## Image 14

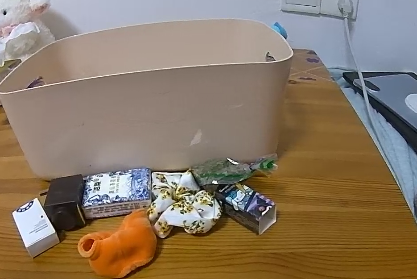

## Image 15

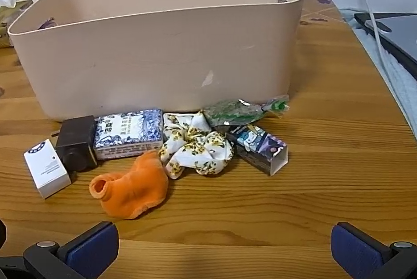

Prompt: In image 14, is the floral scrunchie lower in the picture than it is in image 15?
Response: yes

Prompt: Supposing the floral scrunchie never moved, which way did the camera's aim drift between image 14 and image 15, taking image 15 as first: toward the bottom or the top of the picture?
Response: the top

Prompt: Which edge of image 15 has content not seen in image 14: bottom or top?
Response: bottom

